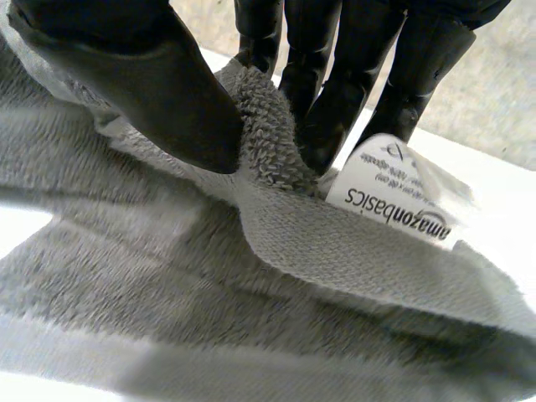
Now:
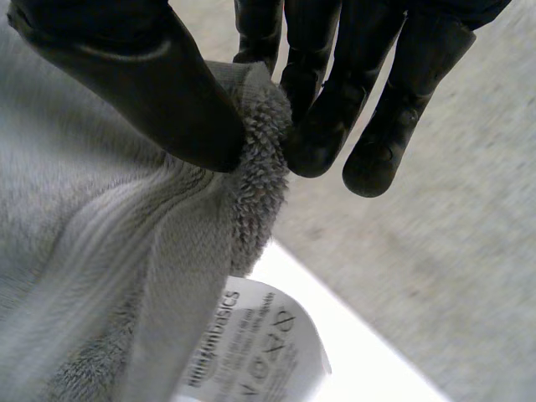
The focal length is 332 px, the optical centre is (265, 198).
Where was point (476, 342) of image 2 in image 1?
out of view
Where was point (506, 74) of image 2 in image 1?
out of view
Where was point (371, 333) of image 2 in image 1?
[504, 163]
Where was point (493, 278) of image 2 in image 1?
out of view
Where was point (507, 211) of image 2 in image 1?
out of view
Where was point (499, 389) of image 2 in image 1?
out of view
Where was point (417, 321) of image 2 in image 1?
out of view
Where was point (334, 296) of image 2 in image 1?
[450, 141]
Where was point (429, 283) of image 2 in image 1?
out of view
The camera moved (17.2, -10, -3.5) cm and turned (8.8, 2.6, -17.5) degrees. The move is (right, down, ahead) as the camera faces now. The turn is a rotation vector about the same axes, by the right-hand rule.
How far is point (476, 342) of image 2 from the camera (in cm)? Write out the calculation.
Same point in image 1: out of view, so can't triangulate
Estimated depth ~ 53.4 cm
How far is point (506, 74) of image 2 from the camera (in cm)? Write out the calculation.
Same point in image 1: out of view, so can't triangulate
Estimated depth ~ 48.0 cm
